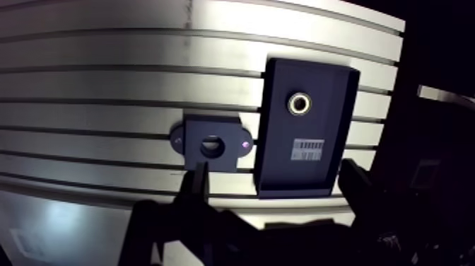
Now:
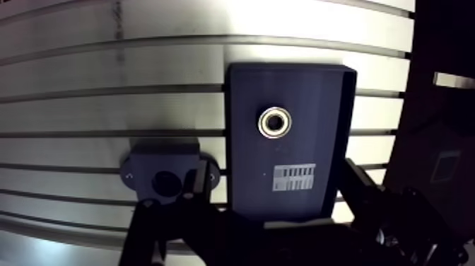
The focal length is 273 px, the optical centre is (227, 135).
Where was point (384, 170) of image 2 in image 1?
[374, 151]
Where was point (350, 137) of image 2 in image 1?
[352, 122]
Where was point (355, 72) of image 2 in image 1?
[359, 72]
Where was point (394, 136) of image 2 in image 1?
[383, 125]
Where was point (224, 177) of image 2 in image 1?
[255, 146]
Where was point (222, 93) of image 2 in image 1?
[262, 79]
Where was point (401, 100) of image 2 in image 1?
[389, 97]
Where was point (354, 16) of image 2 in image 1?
[360, 32]
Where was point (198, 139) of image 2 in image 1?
[239, 113]
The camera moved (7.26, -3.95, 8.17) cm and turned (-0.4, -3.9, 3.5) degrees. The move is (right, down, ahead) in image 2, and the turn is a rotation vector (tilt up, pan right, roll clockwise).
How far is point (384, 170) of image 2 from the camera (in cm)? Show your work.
Same point in image 1: (374, 151)
Lens distortion: too large to triangulate
Estimated depth ~ 32.5 cm
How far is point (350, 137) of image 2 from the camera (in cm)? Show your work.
Same point in image 1: (352, 122)
Lens distortion: too large to triangulate
Estimated depth ~ 30.3 cm
